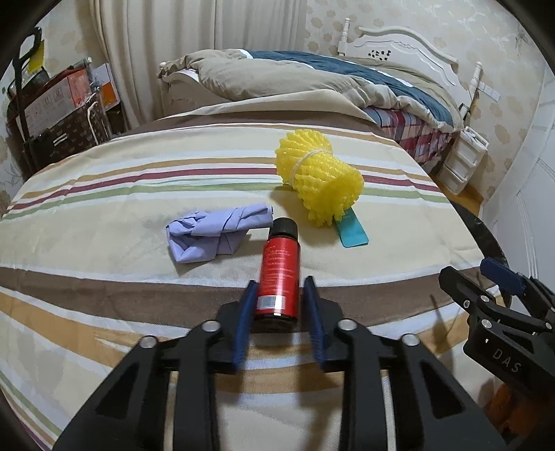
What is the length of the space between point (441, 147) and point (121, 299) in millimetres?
1783

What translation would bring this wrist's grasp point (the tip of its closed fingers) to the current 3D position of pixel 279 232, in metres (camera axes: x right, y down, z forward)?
(0.000, -0.035, 0.001)

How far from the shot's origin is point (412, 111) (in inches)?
21.42

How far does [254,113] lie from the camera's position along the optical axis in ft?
0.927

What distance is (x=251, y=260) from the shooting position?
140mm

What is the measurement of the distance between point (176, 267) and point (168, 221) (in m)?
0.044

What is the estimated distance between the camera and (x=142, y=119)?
1.337 m

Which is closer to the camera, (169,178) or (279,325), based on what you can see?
(279,325)

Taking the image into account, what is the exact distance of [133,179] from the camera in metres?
0.187

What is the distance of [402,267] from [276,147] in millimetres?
183

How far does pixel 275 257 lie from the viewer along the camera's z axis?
0.118 meters

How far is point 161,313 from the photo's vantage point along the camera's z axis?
0.110 m

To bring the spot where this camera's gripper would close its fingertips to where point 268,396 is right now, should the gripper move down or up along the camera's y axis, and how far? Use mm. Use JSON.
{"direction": "down", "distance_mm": 51}

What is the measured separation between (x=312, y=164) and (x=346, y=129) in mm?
201

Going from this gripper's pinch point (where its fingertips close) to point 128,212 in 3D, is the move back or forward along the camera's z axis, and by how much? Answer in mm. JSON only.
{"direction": "forward", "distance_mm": 27}

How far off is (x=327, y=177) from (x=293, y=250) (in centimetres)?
5.2

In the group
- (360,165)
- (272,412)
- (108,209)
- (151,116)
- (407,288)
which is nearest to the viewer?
(272,412)

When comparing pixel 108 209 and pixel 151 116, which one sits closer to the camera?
pixel 108 209

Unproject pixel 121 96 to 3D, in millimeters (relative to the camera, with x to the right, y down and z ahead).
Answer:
(-1198, -1042, 1029)

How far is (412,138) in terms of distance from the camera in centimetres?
68.8

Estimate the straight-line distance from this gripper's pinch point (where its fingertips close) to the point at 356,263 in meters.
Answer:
0.059

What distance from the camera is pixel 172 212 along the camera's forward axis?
16.1cm

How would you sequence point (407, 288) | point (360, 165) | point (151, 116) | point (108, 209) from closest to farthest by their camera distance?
point (407, 288)
point (108, 209)
point (360, 165)
point (151, 116)

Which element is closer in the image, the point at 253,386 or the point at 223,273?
the point at 253,386

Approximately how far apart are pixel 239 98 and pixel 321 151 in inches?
14.63

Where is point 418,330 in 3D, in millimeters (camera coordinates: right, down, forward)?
(97, 67, 112)

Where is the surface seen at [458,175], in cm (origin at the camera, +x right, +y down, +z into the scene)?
(150.6, -48.7, 126.5)
